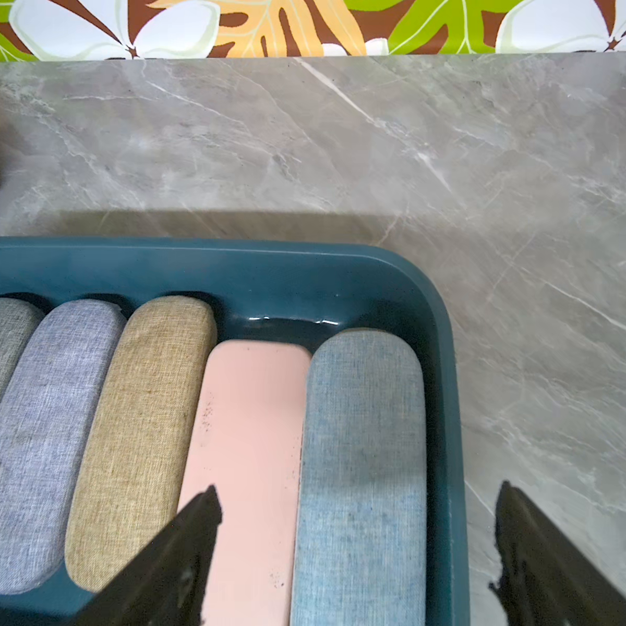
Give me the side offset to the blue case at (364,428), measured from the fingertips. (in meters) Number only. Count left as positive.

-0.006

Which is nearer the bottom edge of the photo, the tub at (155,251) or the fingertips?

the fingertips

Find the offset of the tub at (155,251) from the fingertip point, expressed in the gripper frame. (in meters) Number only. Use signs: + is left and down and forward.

(0.117, -0.025, 0.138)

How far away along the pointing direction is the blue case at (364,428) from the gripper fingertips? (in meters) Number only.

0.062

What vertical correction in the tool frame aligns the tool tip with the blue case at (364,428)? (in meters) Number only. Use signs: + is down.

0.031

